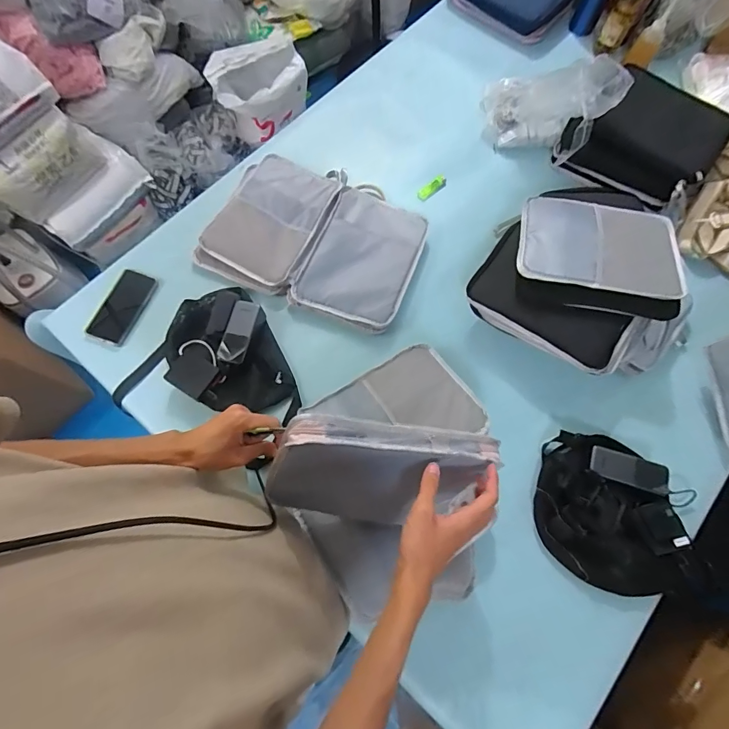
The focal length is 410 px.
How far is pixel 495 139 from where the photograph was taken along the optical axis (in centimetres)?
99.9

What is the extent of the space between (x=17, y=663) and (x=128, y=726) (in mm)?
66

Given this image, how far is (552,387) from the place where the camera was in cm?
80.6

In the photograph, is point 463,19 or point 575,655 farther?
point 463,19

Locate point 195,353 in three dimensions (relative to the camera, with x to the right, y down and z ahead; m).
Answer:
(-0.330, -0.022, 0.795)

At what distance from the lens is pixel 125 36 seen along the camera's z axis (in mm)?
1324

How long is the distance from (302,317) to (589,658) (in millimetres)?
778

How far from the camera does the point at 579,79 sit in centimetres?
85.5

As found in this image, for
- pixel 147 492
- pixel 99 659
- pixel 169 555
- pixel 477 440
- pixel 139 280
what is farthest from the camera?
pixel 139 280

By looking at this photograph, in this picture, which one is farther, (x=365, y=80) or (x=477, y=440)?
(x=365, y=80)

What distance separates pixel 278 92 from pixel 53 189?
86.9cm

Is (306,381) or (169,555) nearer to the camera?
(169,555)

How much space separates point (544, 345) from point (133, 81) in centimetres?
159.1

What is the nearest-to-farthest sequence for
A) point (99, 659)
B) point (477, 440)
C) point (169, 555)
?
point (99, 659), point (169, 555), point (477, 440)

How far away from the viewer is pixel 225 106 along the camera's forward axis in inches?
60.59

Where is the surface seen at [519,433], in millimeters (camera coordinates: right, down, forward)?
(300, 133, 787)

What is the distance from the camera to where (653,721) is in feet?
2.92

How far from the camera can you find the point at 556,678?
658 millimetres

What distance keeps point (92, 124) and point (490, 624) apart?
1.89 meters

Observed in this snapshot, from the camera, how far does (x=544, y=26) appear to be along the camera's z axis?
1130 mm

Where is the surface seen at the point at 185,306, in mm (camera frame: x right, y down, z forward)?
(-365, -119, 829)

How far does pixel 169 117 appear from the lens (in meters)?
1.50

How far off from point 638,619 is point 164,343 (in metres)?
1.00
